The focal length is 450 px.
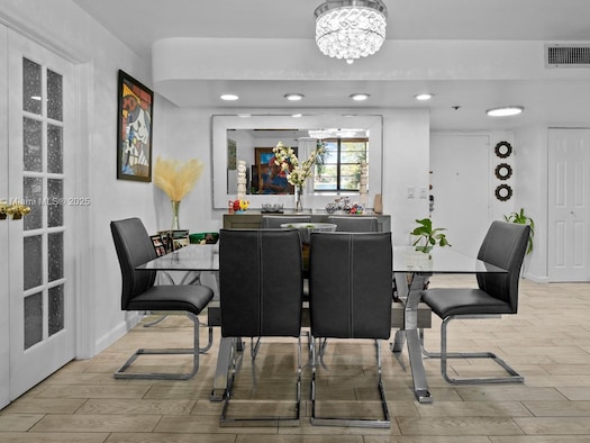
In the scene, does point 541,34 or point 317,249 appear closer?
point 317,249

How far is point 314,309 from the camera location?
2.30 metres

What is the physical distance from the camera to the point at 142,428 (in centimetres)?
223

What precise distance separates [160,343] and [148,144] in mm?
1821

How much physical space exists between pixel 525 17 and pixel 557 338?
2406 millimetres

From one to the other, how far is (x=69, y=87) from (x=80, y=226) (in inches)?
36.5

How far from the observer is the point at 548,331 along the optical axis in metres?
3.72

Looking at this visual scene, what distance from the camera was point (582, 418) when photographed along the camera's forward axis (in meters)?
2.28

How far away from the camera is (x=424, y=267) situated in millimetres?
2456

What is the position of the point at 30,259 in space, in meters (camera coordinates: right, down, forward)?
(-1.51, 0.21, 2.66)

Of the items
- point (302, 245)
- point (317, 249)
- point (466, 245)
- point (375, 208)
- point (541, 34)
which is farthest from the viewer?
point (466, 245)

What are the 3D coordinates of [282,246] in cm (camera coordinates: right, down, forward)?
(-6, 12, 222)

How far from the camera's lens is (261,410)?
239cm

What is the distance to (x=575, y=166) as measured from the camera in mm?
5612

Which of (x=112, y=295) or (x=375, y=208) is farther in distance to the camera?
(x=375, y=208)

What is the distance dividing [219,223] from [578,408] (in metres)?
3.64

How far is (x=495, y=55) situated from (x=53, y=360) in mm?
3812

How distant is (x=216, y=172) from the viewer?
4996 millimetres

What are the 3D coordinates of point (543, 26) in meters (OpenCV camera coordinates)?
(1.79, -1.41, 3.18)

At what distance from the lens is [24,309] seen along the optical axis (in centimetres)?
259

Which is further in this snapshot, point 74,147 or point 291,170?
point 291,170

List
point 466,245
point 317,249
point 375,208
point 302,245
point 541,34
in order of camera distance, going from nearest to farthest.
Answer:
point 317,249 < point 302,245 < point 541,34 < point 375,208 < point 466,245

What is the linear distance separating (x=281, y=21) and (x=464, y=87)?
1653mm
